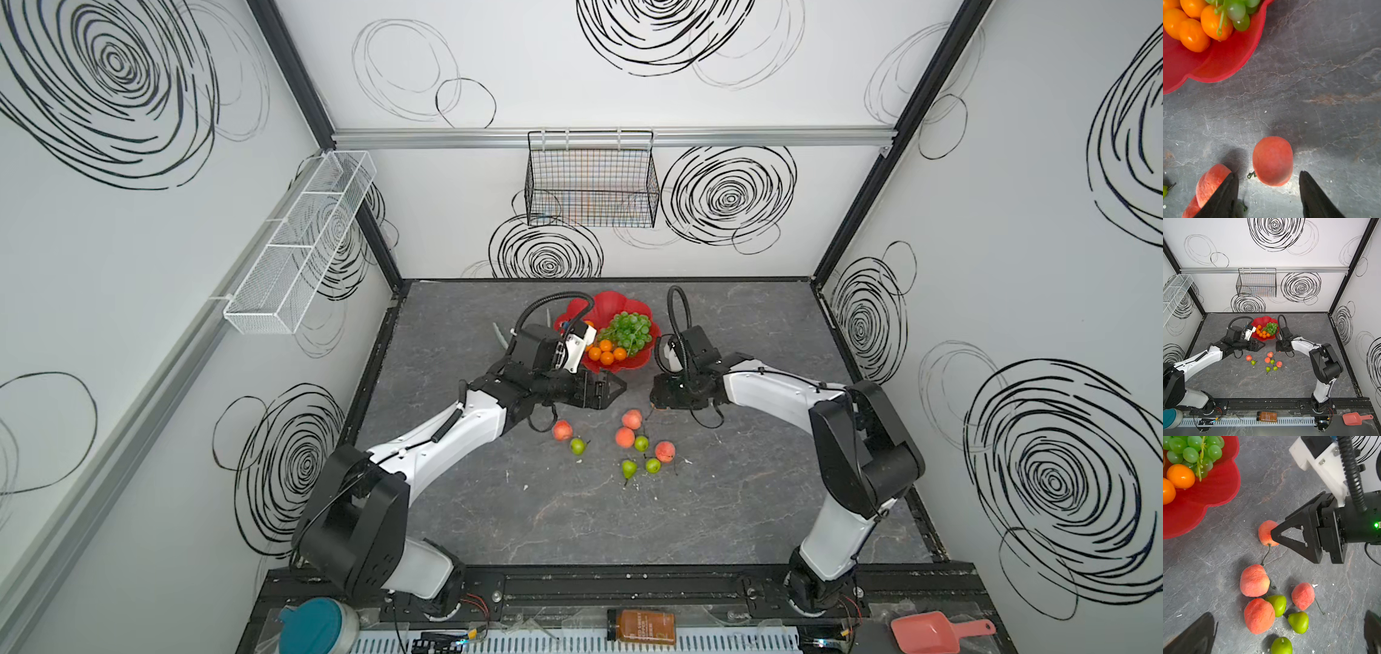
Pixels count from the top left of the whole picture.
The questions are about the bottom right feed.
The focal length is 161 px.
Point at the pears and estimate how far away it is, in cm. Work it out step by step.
Location: (1281, 650)
Edge pixels: (1270, 651), (1292, 651)
Apparent size = 1292 - 1270 = 22 px
Real size ≈ 3.2 cm
Depth = focal length * real size / apparent size = 161 * 3.2 / 22 = 23.4 cm
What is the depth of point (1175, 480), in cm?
21.3
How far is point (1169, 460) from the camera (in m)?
0.221
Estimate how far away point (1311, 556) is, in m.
0.205
